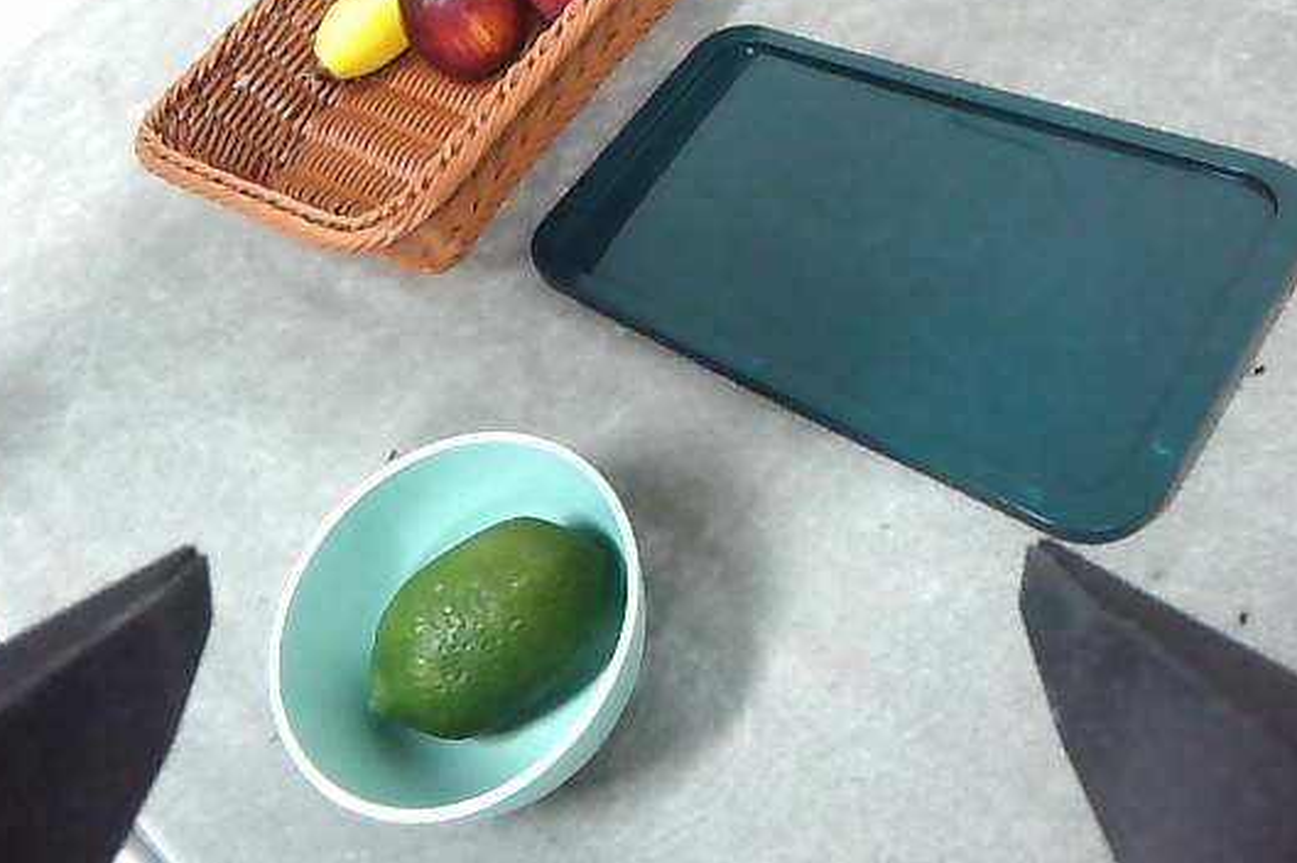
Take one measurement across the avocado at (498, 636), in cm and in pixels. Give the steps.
Physical size ≈ 6.4 cm
Endpoints: (450, 551), (543, 714)
Size in pixels = √((543 − 450)² + (714 − 551)²) = 188 px
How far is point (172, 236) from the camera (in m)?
0.58
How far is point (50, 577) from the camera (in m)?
0.47
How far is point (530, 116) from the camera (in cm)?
49.2
